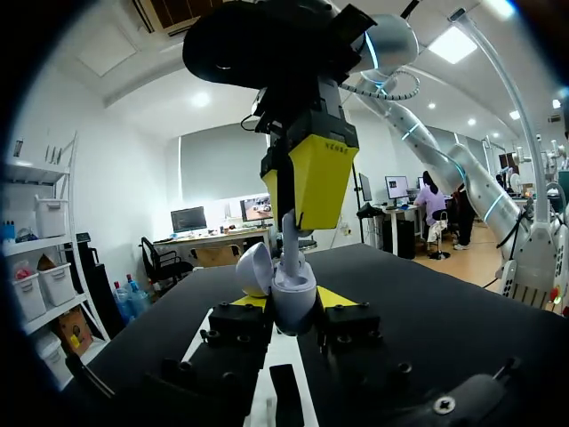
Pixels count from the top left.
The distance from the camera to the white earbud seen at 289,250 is 0.1 m.
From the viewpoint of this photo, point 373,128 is 2.9 m away.
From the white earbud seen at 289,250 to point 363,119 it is 3.5 m.
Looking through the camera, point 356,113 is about 2.8 m away.
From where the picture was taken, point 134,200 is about 1.8 m away.
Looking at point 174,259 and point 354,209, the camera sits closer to point 174,259.
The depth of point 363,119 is 2.8 m.
